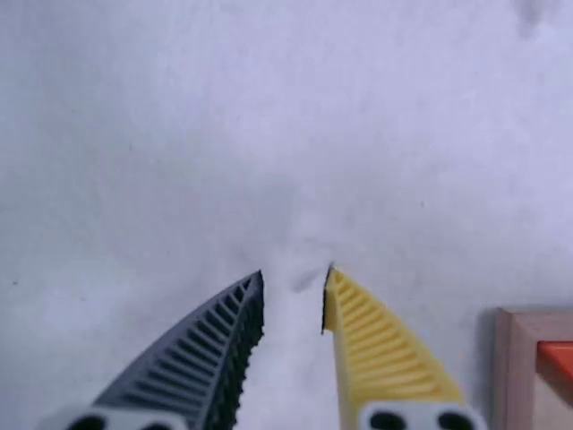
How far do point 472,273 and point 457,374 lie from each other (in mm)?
37

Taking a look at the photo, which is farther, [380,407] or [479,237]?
[479,237]

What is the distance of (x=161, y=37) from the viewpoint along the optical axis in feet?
0.458

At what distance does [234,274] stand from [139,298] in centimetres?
3.5

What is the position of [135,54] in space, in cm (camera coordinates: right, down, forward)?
(-5.2, -5.5, 14.0)

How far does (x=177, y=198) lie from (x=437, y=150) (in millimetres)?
93

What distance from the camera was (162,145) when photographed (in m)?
0.142

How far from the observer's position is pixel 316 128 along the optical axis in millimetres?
142

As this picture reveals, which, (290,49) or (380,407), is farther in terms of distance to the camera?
(290,49)

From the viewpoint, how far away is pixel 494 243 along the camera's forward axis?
0.479 feet

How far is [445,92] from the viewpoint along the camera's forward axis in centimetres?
14.2

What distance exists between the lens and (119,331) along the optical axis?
146mm

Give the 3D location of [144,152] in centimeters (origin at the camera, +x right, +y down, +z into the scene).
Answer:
(-5.0, -2.2, 14.2)

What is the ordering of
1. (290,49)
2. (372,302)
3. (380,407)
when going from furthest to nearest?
1. (290,49)
2. (372,302)
3. (380,407)

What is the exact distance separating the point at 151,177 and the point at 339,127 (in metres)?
0.068

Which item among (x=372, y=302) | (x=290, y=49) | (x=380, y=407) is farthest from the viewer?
(x=290, y=49)

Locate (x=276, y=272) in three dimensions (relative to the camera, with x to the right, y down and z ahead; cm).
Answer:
(-0.4, 2.1, 14.5)

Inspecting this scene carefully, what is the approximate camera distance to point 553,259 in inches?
5.78

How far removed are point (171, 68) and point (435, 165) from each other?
9.8 cm

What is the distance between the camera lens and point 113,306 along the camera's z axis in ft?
0.476

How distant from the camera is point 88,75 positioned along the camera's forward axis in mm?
140

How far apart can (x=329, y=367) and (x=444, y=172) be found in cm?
8.2

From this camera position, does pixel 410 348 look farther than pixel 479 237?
No
